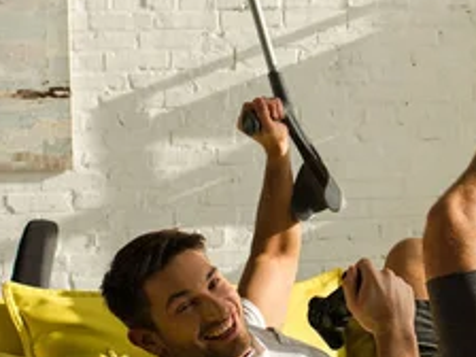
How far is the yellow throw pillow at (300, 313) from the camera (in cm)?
297.5
